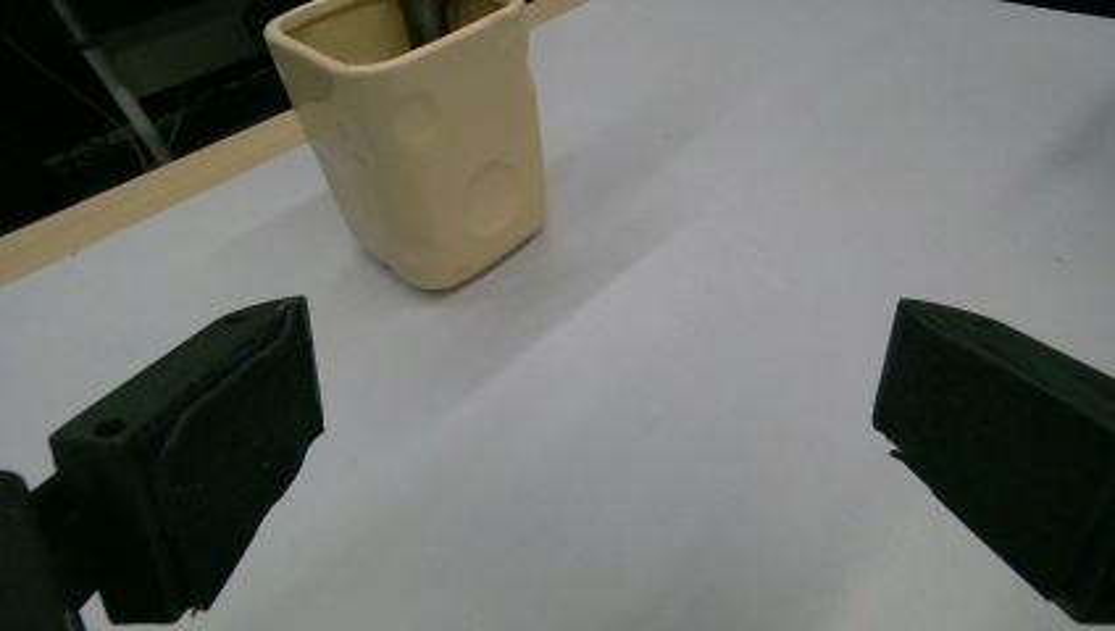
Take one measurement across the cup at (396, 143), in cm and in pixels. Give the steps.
True span ≈ 9.3 cm
Opposite edges: (318, 153), (537, 127)
Apparent span = √((537 − 318)² + (153 − 127)²) = 221 px
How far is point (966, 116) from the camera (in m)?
0.333
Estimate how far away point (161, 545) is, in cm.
6.1
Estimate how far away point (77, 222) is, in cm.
36.7
